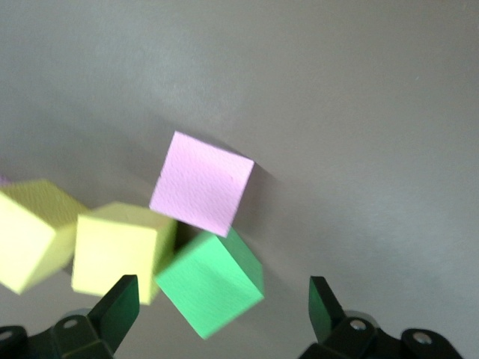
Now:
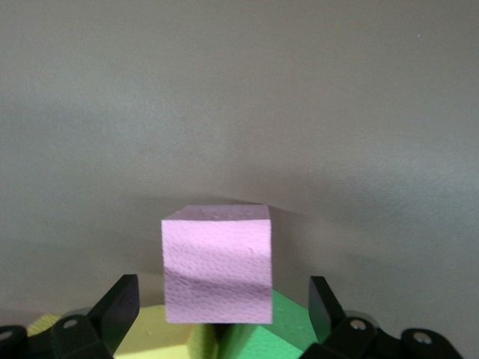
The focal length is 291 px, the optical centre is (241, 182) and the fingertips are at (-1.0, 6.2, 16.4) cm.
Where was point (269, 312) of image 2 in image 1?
[226, 228]
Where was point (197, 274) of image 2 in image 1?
[186, 181]
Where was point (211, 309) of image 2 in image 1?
[185, 210]
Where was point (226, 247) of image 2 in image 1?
[214, 170]
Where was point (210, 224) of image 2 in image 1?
[210, 148]
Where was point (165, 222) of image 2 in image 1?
[176, 135]
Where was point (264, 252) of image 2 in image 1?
[240, 183]
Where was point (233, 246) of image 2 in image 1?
[220, 171]
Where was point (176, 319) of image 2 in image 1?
[156, 208]
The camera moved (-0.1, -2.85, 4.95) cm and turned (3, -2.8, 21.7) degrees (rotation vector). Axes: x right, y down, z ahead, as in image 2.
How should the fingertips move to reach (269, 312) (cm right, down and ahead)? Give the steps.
Match in image 1: (226, 228)
Lens distortion: small
Without the rotation = (226, 228) rotated by (-3, 2.8, -21.7) degrees = (261, 243)
Disparity in y = 243 - 312 = -69 px
Pixels from centre = 243 - 182 = 61 px
Depth = (focal length * move down - pixels from centre * move ahead) / disparity = (291 * (-2.85) - 61 * 4.95) / (-69) = (-829.35 - 301.95) / (-69) = -1131.3 / (-69) = 16.4 cm
Right of the camera = (x - centre x) * depth / focal length = (269 - 241) * 16.4 / 291 = 1.6 cm
Down from the camera = (y - centre y) * depth / focal length = (312 - 182) * 16.4 / 291 = 7.3 cm
Offset = (right, down, depth) - fingertips = (1.6, 7.3, 16.4) - (-1.0, 6.2, 16.4) = (2.6, 1.1, 0.0) cm
Is that point where the fingertips would close? maybe
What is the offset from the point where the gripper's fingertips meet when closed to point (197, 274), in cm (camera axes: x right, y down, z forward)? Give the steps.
Match in image 1: (186, 181)
Lens distortion: small
Without the rotation = (186, 181) rotated by (-3, 2.8, -21.7) degrees = (206, 214)
Disparity in y = 214 - 274 = -60 px
Pixels from centre = 214 - 182 = 32 px
Depth = (focal length * move down - pixels from centre * move ahead) / disparity = (291 * (-2.85) - 32 * 4.95) / (-60) = (-829.35 - 158.4) / (-60) = -987.75 / (-60) = 16.5 cm
Right of the camera = (x - centre x) * depth / focal length = (197 - 241) * 16.5 / 291 = -2.5 cm
Down from the camera = (y - centre y) * depth / focal length = (274 - 182) * 16.5 / 291 = 5.2 cm
Offset = (right, down, depth) - fingertips = (-2.5, 5.2, 16.5) - (-1.0, 6.2, 16.4) = (-1.5, -1.0, 0.1) cm
Is that point where the fingertips would close? maybe
